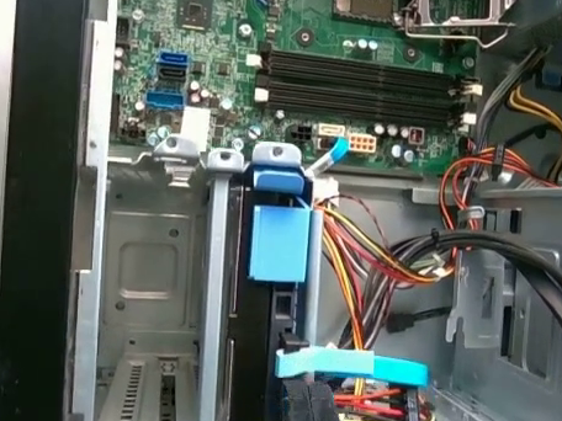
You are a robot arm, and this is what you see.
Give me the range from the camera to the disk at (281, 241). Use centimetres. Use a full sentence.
The camera is separated from the disk at (281, 241) by 17.2 cm.
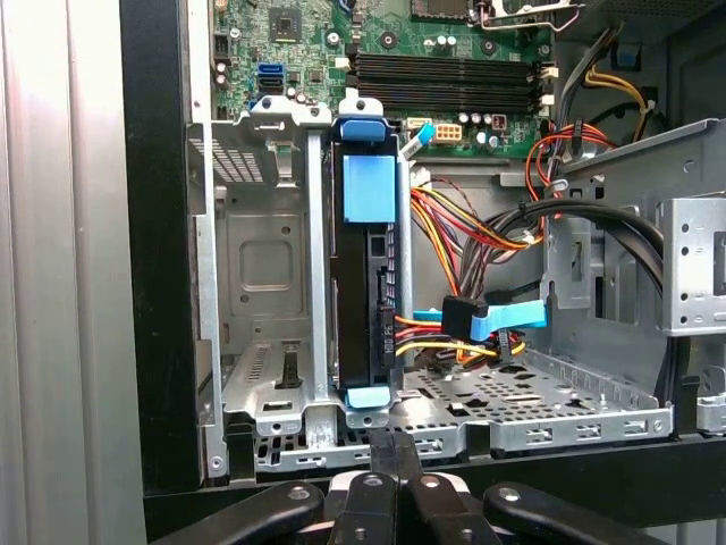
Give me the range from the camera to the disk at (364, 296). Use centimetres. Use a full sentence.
The camera is separated from the disk at (364, 296) by 18.4 cm.
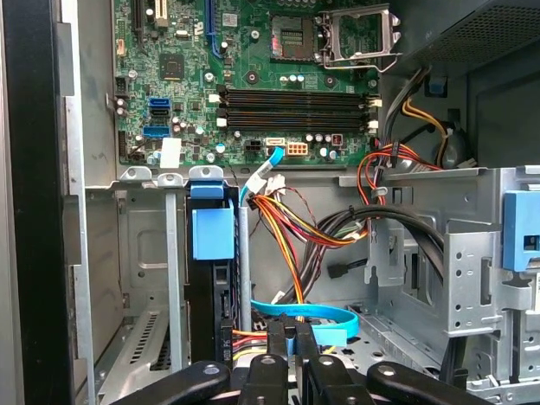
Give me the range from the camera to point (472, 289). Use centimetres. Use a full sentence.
The camera is separated from point (472, 289) by 19.8 cm.
